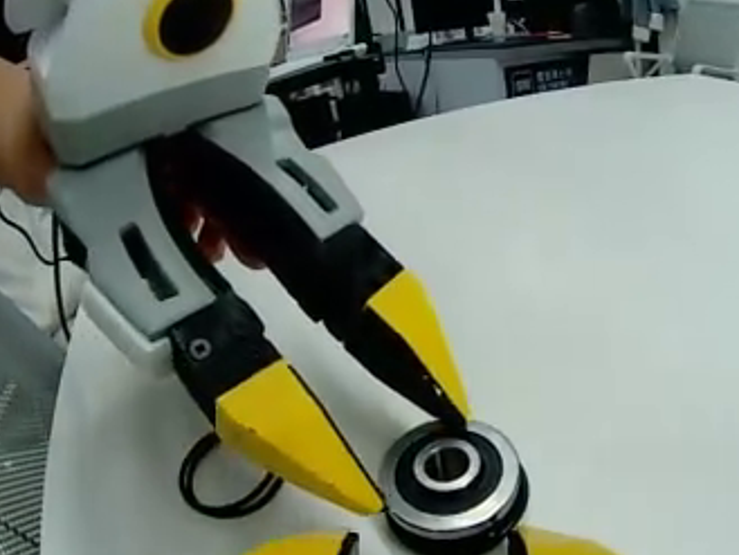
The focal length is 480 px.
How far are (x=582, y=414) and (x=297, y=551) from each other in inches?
4.45

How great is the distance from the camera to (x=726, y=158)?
351mm

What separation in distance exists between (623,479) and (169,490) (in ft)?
0.543

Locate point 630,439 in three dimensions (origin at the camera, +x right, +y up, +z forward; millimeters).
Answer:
(88, -54, 138)

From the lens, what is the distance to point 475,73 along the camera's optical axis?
6.519 feet

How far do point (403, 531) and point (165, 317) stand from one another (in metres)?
0.086

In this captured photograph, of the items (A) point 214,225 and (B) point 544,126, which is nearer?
(A) point 214,225

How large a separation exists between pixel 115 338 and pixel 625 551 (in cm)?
15.1

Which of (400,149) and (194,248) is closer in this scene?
(194,248)

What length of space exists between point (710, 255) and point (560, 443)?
0.543 feet

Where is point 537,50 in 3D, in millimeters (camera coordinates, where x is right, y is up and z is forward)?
(700, 997, 1807)

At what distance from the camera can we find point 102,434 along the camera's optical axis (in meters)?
0.201

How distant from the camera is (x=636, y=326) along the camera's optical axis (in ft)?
0.609

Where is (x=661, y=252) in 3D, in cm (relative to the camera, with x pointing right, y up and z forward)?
(16.4, 1.7, 23.4)

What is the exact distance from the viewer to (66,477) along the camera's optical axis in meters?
0.179

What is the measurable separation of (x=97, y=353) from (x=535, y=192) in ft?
1.083

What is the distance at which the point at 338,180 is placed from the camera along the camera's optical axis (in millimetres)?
157

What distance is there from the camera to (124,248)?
11.7 centimetres

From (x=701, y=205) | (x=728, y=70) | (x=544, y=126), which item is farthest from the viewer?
(x=728, y=70)

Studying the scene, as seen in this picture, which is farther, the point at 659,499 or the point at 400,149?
the point at 400,149

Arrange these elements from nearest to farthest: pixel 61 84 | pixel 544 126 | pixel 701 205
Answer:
pixel 61 84 < pixel 701 205 < pixel 544 126

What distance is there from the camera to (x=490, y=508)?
113mm

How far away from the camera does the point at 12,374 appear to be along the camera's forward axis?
9.85 inches
